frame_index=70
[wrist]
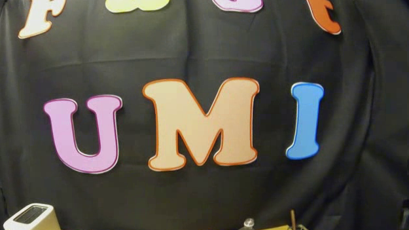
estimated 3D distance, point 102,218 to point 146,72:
60.2 centimetres
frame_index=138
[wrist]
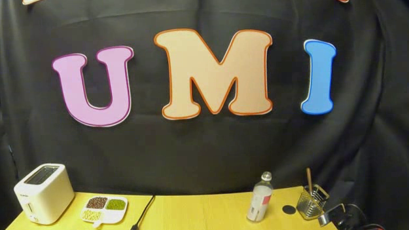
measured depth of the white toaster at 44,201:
44.3 centimetres
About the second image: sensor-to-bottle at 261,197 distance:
54.8 centimetres
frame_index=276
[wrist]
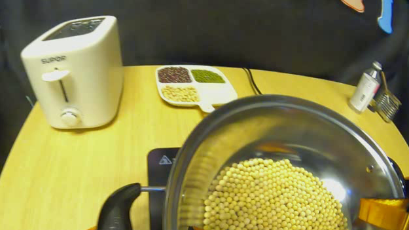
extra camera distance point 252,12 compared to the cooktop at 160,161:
22.4 centimetres
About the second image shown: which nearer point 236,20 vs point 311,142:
Point 236,20
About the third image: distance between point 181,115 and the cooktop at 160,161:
15.3 centimetres
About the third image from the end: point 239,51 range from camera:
64.0 centimetres
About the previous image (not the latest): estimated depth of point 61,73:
56.2 centimetres
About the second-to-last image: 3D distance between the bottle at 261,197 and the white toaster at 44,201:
66.0 centimetres
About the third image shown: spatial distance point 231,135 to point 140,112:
20.9 centimetres
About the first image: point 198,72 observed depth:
62.4 centimetres
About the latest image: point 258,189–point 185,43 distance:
41.0 centimetres
